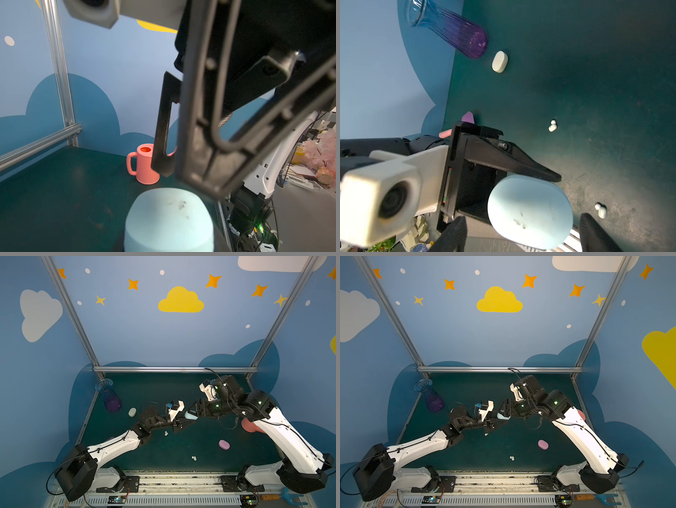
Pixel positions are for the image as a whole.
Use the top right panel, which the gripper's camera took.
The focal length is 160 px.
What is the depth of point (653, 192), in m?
0.309
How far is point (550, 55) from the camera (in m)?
0.435
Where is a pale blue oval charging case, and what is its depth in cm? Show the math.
Pixel: (530, 213)
Opposite edges: (488, 199), (573, 224)
Size in pixels = sqrt((573 - 488)^2 + (224 - 199)^2) = 89 px
Physical size: about 6.0 cm
Depth = focal length * physical size / size in pixels = 160 * 6.0 / 89 = 10.8 cm
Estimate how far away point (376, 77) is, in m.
0.524
